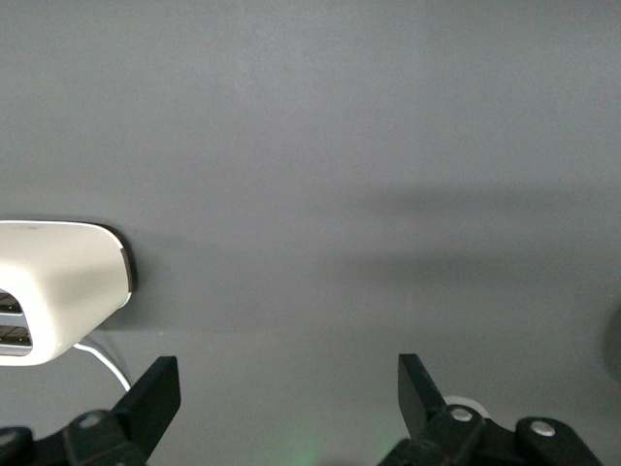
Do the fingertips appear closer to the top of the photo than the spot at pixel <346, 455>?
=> Yes
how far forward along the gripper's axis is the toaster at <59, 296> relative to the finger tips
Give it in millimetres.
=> 256mm
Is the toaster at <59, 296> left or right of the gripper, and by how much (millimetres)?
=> Left: 278mm
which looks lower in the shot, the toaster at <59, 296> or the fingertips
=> The fingertips
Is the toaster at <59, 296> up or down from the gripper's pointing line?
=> Down
